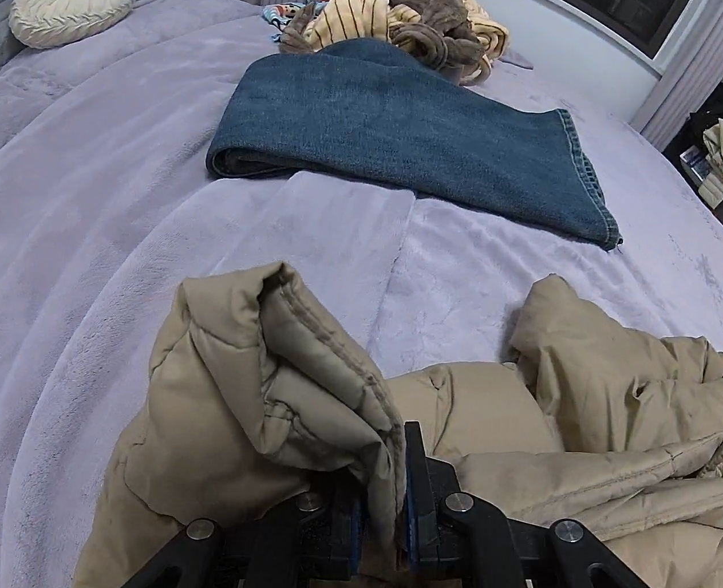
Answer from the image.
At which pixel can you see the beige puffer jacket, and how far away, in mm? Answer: [600, 409], 155 millimeters
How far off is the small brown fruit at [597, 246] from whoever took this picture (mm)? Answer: not in this picture
